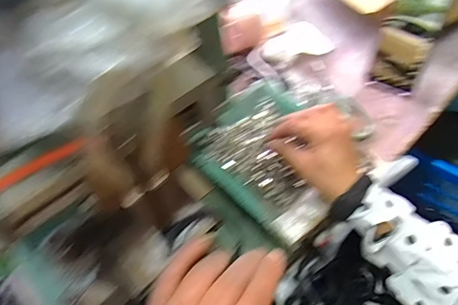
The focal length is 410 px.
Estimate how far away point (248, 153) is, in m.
0.481
